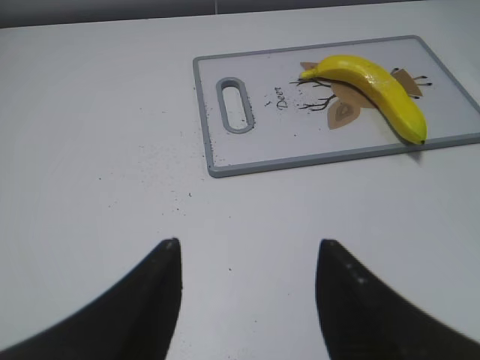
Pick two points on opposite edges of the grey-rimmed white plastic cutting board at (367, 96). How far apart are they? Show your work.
True span ≈ 36.2 cm
Endpoints: (201, 118), (460, 84)
Apparent span = √((460 - 201)² + (118 - 84)²) = 261 px
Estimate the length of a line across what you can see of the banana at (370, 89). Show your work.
True span ≈ 16.3 cm
Endpoints: (322, 61), (425, 122)
Apparent span = √((425 - 322)² + (122 - 61)²) = 120 px
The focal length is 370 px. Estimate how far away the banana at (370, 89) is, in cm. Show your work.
Distance from the camera = focal length · true span / apparent span = 370 · 16.3 / 120 = 50.3 cm
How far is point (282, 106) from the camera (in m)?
0.490
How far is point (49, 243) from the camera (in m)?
0.373
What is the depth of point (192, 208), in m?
0.399
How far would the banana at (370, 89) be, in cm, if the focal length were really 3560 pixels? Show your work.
Distance from the camera = focal length · true span / apparent span = 3560 · 16.3 / 120 = 483.6 cm
